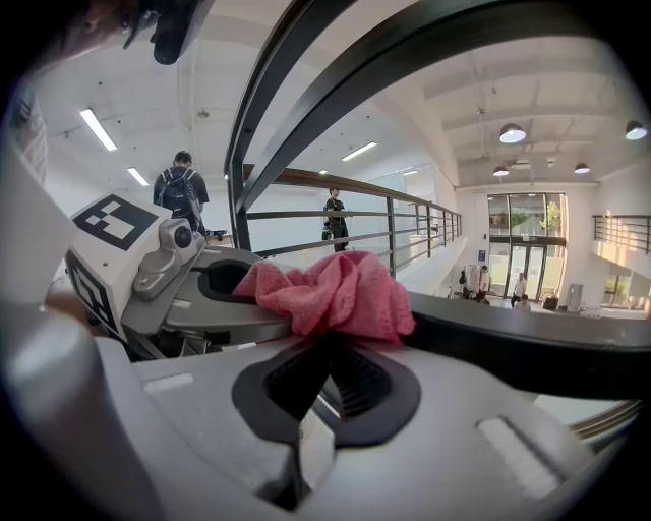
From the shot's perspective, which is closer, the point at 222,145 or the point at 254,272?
the point at 254,272

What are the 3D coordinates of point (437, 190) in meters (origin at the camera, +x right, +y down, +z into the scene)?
(2.752, -1.718, 3.299)

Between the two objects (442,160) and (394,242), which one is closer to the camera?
(394,242)

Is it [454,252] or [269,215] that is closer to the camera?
[269,215]

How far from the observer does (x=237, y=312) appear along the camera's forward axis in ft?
0.308

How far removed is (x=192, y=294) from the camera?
0.296 feet

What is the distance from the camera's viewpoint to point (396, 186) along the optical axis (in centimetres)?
428.6

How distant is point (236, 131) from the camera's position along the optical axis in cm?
31.4

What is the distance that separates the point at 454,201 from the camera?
4576 mm

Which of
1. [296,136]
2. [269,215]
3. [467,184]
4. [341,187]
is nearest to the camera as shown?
[296,136]

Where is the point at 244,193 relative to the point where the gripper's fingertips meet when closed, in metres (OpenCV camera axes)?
(-0.192, -0.201, 0.209)

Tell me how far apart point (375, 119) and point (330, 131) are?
1.360 meters

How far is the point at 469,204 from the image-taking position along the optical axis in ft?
15.049

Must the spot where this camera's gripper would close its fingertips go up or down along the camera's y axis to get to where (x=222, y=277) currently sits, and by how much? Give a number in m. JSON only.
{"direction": "up", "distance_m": 0.035}

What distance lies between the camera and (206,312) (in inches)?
3.35

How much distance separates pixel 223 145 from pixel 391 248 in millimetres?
4750

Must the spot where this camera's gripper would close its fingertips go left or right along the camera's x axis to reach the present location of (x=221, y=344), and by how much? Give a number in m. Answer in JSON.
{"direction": "left", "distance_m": 0.071}

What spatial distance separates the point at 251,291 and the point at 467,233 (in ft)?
23.898

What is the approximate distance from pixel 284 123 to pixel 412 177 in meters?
5.086

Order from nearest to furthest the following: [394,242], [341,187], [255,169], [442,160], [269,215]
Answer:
[255,169] < [269,215] < [341,187] < [394,242] < [442,160]

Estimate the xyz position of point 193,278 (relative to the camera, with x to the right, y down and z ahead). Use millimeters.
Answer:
(-111, 17, 100)

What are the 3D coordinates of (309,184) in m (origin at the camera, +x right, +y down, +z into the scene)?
(-0.112, -0.395, 0.782)

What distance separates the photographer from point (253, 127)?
27.8cm

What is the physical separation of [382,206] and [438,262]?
2934 mm

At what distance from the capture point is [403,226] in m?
3.878

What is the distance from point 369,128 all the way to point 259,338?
4856mm

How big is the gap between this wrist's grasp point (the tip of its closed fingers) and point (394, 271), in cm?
142.9
